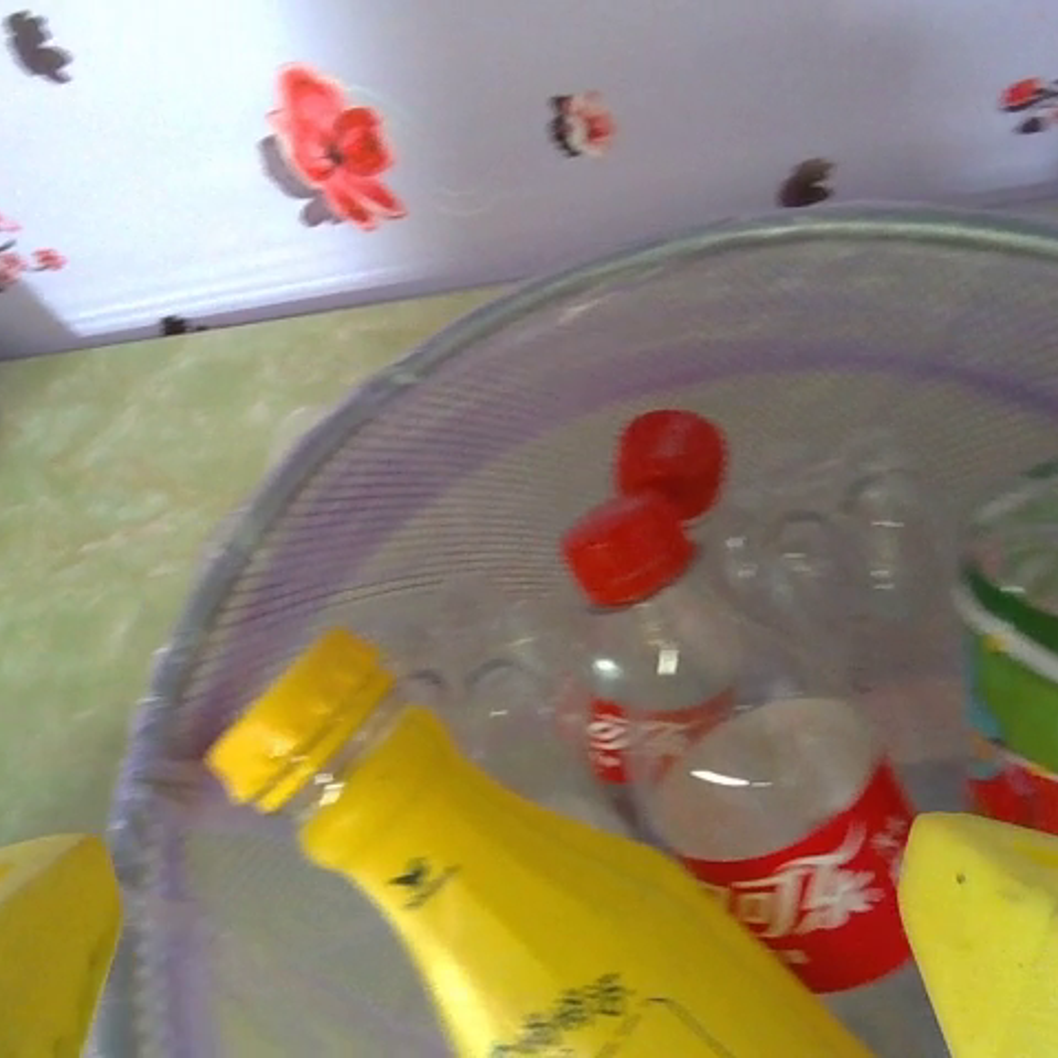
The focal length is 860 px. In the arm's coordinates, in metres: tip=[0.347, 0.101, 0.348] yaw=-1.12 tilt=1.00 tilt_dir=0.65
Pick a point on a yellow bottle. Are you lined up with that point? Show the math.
Yellow bottle: pixel (527, 904)
Spot straight below the gripper: (651, 943)
Error right in the image: about -0.024 m
Error up in the image: about 0.007 m
Image right, in the arm's axes = (cos(yaw), sin(yaw)) = (cos(-1.12), sin(-1.12)) = (0.436, -0.900)
Image up, in the arm's axes = (-sin(yaw), cos(yaw)) = (0.900, 0.436)
Move = error right * image right + error up * image up = -0.024 * (0.436, -0.900) + 0.007 * (0.900, 0.436) = (-0.004, 0.025) m
New position = tip + move = (0.347, 0.101) + (-0.004, 0.025) = (0.343, 0.126) m
Length of the move = sqrt((-0.004)^2 + 0.025^2) = 0.025 m
Lined up (within 0.02 m)? 0.025 >= 0.02, so no
